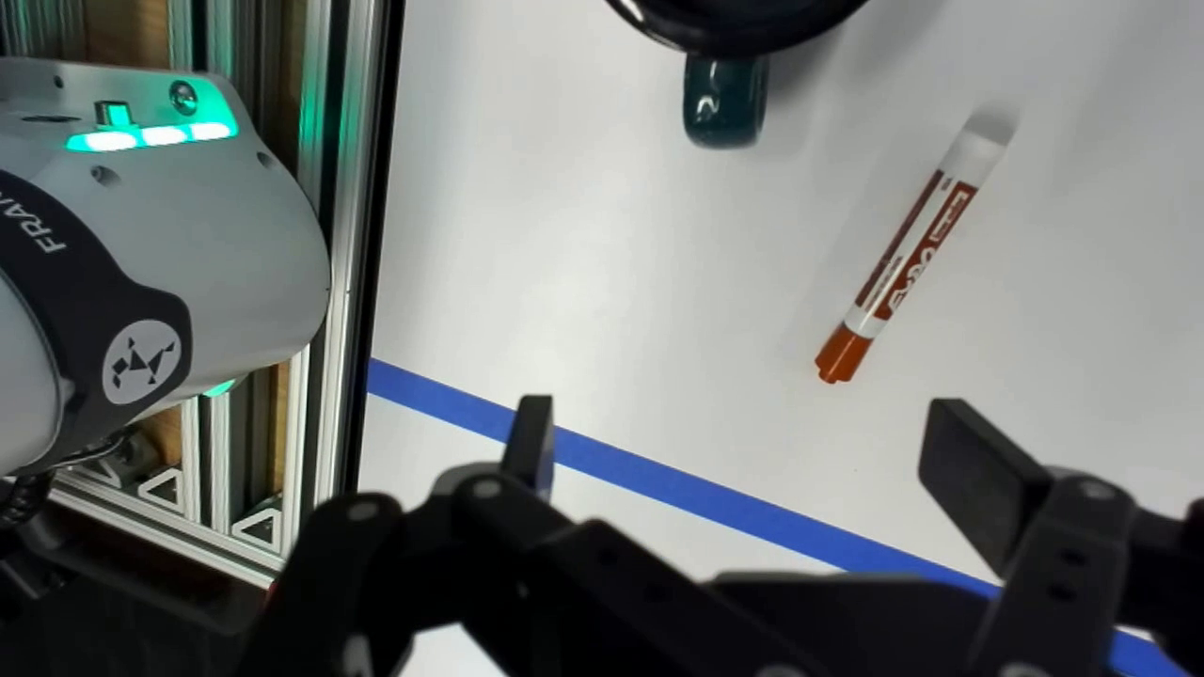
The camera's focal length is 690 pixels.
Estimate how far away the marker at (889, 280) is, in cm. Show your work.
True size ≈ 11.9 cm
Opposite edges: (823, 380), (986, 136)
Apparent size = √((986 - 823)² + (380 - 136)²) = 293 px
Distance from the camera = focal length · true size / apparent size = 690 · 11.9 / 293 = 28.0 cm
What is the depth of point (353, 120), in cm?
33.9
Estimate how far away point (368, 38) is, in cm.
32.2
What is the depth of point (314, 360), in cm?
40.2
